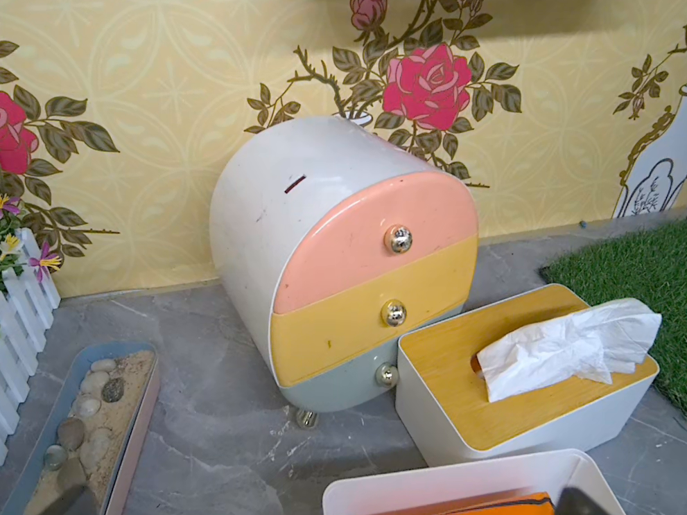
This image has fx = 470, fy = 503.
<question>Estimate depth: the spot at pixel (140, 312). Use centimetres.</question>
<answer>61.7 cm</answer>
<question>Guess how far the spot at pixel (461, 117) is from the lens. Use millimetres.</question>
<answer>666 mm</answer>
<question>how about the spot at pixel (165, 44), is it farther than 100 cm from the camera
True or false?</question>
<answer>False</answer>
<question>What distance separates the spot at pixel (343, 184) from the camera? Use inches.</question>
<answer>14.6 in</answer>
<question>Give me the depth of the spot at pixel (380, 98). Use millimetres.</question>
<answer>616 mm</answer>
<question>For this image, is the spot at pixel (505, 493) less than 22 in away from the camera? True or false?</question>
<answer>True</answer>
